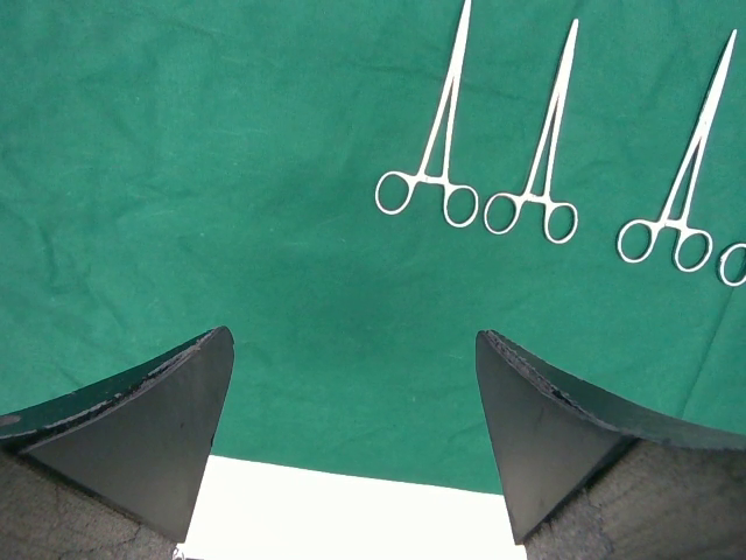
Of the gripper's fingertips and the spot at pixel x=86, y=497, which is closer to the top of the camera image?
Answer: The gripper's fingertips.
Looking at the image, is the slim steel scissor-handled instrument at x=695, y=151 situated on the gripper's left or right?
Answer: Right.
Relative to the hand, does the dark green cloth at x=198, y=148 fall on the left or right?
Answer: Left.
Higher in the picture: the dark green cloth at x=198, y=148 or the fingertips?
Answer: The dark green cloth at x=198, y=148.
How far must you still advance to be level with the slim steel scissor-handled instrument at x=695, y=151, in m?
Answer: 0.189 m.
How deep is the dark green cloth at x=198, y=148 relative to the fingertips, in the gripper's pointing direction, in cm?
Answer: 16.8 cm.
